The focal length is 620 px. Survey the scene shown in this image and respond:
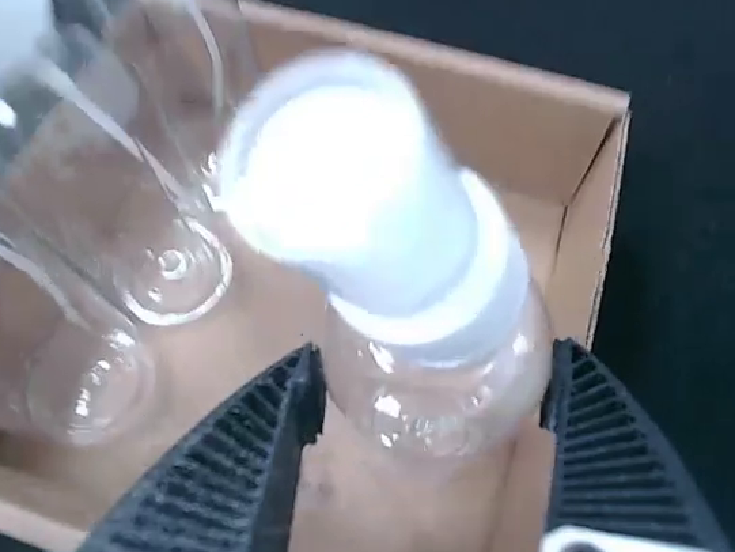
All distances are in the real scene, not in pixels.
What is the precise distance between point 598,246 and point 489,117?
56mm

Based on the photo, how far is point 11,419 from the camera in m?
0.174

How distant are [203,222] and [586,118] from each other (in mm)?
125

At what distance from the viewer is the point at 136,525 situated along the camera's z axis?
8.6 cm

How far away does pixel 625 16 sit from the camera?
0.798ft

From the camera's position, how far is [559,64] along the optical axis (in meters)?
0.235

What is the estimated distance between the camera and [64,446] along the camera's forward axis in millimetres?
182

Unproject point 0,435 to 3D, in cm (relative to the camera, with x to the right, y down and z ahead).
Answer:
(-10.8, 4.7, 18.5)

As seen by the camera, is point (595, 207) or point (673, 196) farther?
point (673, 196)

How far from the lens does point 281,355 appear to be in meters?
0.190

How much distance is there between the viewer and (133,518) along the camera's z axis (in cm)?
8.7

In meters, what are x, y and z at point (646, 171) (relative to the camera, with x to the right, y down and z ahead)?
(0.097, -0.036, 0.215)

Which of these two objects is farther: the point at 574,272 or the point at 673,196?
the point at 673,196

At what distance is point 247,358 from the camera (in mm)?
190

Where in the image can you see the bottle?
(432,400)

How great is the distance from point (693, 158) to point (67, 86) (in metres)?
0.197

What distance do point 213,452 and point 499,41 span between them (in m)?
0.200

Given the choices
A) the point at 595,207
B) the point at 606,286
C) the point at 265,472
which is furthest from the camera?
the point at 606,286
